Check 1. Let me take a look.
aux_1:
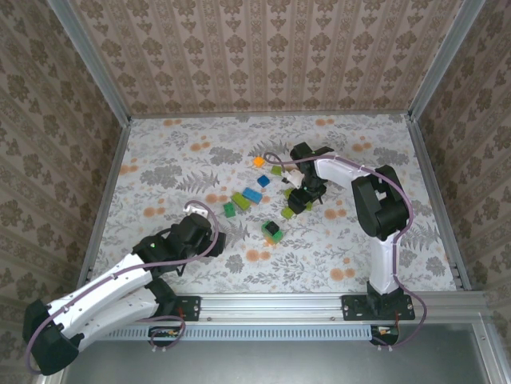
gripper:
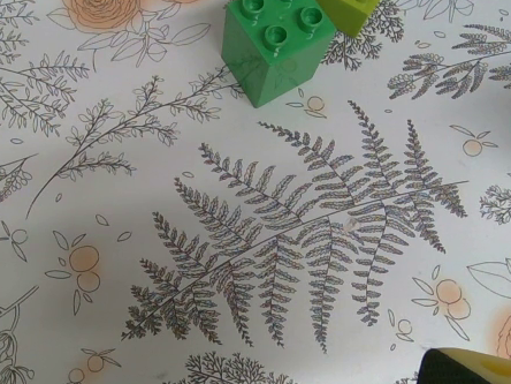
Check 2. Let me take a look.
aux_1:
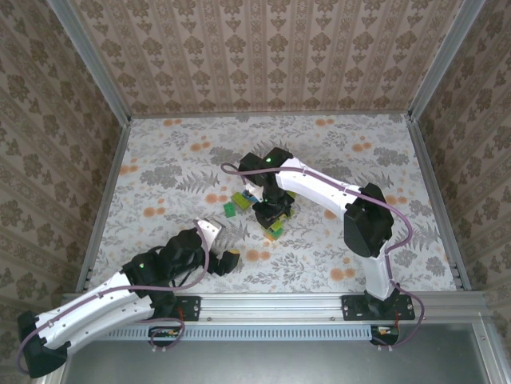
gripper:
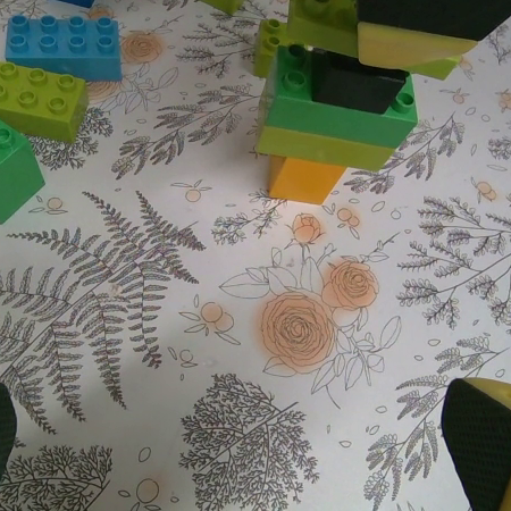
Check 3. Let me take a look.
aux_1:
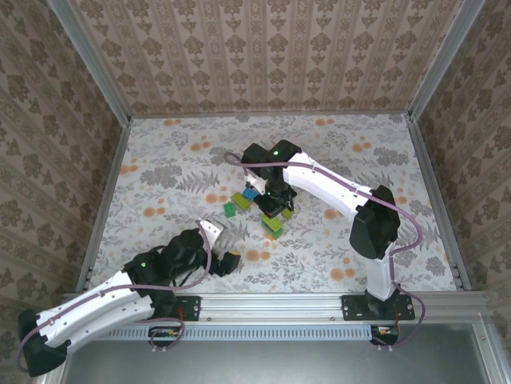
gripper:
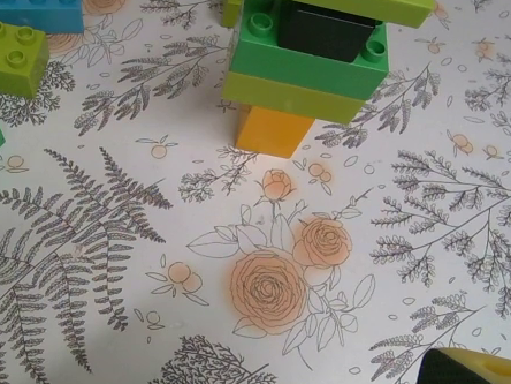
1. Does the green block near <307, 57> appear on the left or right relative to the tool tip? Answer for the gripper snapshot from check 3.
Right
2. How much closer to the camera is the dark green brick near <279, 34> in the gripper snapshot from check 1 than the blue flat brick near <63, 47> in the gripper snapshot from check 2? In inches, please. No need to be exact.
3 inches
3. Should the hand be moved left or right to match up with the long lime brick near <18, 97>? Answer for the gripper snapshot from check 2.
Left
